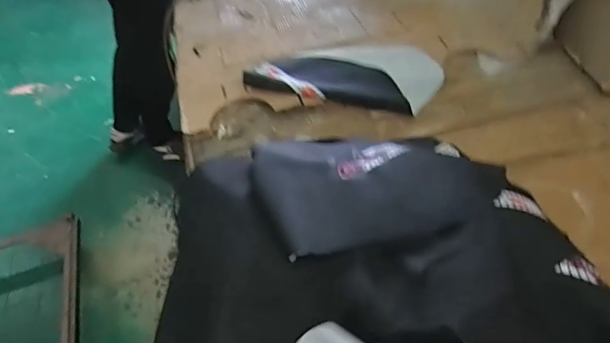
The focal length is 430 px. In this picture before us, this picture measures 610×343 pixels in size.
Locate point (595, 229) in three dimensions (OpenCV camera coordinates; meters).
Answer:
(0.421, 0.084, 0.622)

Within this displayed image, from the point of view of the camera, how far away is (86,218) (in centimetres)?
183.3

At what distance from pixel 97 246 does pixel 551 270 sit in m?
1.52

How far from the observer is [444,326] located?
1.376 ft

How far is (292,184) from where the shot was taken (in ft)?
1.85

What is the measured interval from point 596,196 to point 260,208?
1.685 ft

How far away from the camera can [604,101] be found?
77.6cm

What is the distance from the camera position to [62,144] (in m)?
2.31

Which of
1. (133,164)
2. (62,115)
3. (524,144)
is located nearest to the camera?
(524,144)

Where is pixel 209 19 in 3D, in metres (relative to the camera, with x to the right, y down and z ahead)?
(-0.245, -0.389, 1.102)

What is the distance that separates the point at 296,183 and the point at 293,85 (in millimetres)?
325

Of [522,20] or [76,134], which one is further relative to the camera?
[76,134]

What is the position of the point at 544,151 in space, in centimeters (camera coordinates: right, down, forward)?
(40.7, -3.5, 73.2)

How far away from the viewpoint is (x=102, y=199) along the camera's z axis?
1836 millimetres

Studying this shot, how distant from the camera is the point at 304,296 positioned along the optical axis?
0.47m

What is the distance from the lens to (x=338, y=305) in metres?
0.46

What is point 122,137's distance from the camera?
183.5 cm

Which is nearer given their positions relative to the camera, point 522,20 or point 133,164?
point 522,20

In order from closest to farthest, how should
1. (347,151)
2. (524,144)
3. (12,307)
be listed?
(347,151) → (524,144) → (12,307)

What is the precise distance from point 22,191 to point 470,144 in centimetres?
181.6

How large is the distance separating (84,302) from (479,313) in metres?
1.30

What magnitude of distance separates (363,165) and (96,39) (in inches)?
86.89

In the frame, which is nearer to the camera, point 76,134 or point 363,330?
point 363,330
